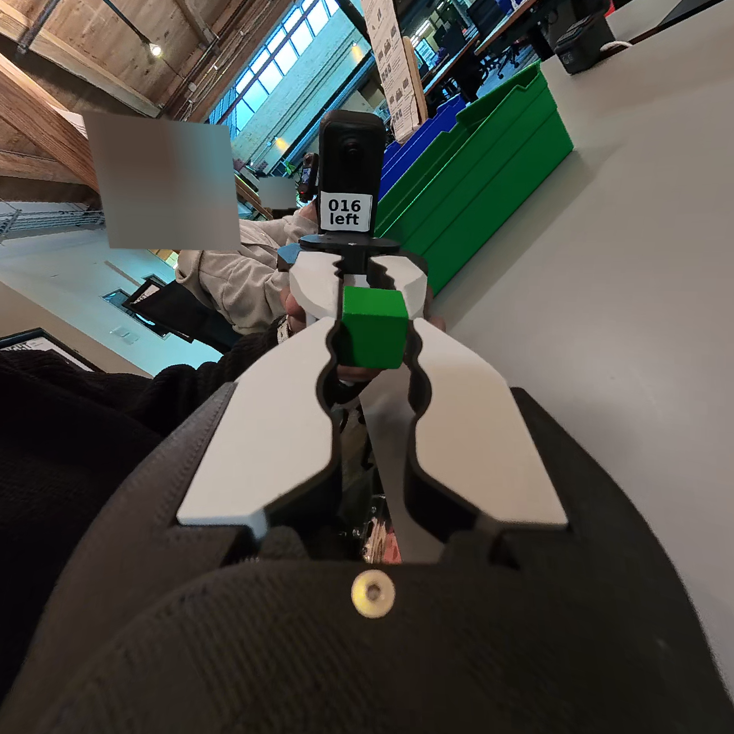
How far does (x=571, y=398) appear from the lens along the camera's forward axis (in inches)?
8.40

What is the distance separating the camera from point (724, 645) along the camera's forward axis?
11.9 cm

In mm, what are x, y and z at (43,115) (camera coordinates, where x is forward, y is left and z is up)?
(1486, 1362, 1067)

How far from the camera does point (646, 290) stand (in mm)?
216

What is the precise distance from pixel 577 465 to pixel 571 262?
267mm

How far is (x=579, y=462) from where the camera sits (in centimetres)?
7.6

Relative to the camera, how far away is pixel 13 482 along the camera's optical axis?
0.871ft

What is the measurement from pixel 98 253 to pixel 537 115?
19.572 ft

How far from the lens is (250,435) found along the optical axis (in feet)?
0.268

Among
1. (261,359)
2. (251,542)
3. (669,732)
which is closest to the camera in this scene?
(669,732)

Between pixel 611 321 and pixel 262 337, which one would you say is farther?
pixel 262 337

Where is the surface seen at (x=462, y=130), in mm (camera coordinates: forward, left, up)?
(543, -150, 376)

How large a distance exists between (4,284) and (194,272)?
3.413 meters

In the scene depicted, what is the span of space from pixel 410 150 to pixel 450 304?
0.587 m

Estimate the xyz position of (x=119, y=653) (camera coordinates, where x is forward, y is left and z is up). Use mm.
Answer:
(48, 30, -35)

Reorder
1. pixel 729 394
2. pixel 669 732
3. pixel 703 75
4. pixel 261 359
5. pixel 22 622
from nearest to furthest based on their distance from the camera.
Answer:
pixel 669 732
pixel 261 359
pixel 729 394
pixel 22 622
pixel 703 75

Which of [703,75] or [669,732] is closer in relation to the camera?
[669,732]

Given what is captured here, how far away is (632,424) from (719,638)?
0.278 ft

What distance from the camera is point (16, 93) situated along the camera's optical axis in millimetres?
1443

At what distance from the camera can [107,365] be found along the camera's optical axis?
3.626 meters

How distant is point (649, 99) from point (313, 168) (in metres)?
0.788

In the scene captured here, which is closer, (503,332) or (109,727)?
(109,727)

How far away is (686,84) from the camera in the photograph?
0.312 metres
